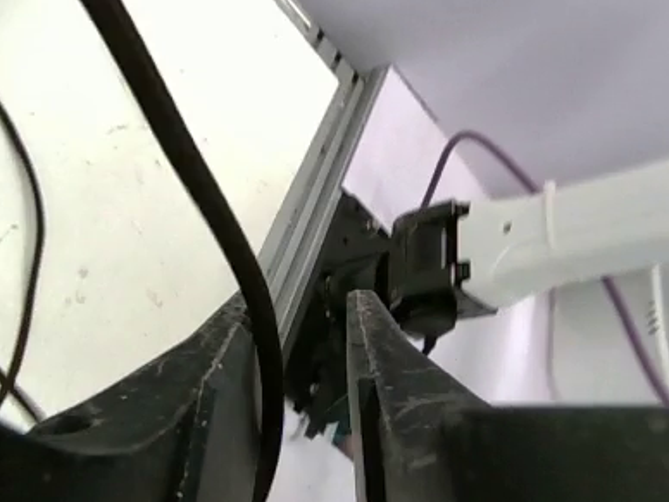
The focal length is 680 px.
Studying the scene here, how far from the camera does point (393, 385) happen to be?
90mm

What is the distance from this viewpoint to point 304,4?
2.245 ft

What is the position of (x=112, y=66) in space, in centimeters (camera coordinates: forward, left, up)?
(45.6, 15.1, 12.6)

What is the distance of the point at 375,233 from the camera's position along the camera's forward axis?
626 millimetres

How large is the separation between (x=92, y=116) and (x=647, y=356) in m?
0.624

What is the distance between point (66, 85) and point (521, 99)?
474mm

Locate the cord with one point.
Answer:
(164,118)

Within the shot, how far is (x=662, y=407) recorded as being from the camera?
36mm

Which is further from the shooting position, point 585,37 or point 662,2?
point 585,37

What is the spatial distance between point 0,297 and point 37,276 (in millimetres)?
23

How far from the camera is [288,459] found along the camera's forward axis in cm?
49.5

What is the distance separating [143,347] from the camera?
427 mm

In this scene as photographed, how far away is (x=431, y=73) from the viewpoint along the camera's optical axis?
0.721m

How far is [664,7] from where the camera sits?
1.940 ft

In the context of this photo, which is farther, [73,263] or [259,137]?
[259,137]

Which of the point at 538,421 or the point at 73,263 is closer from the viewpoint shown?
the point at 538,421

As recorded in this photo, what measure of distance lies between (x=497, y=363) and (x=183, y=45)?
1.588ft

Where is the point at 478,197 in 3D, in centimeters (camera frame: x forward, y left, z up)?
(81.5, -17.3, 6.5)
